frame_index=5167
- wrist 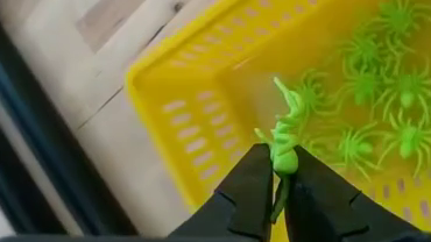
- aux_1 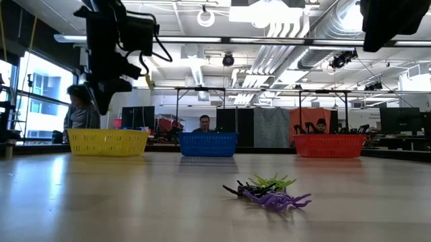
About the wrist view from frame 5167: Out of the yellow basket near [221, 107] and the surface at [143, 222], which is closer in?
yellow basket near [221, 107]
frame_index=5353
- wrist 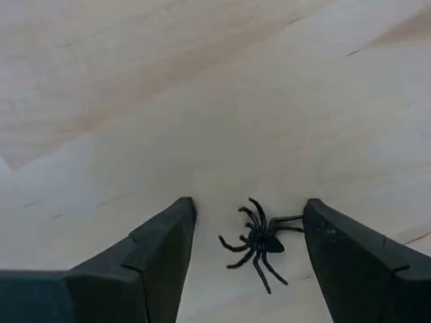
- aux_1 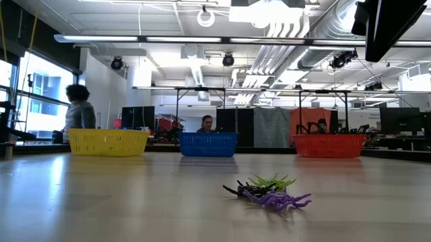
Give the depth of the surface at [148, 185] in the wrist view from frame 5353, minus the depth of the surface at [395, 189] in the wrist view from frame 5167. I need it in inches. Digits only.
-2.9
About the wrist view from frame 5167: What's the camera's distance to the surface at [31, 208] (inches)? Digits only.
11.0
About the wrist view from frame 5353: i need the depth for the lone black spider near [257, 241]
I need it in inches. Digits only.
4.1
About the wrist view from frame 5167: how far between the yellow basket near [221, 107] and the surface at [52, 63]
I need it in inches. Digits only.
5.3
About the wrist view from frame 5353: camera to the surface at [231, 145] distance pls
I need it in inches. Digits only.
3.6
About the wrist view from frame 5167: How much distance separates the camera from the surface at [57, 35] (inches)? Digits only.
10.1
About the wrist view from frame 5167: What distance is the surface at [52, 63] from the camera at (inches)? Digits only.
10.4
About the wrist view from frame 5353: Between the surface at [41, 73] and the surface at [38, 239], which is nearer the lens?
surface at [41, 73]
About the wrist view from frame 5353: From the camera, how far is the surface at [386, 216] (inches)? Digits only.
3.8
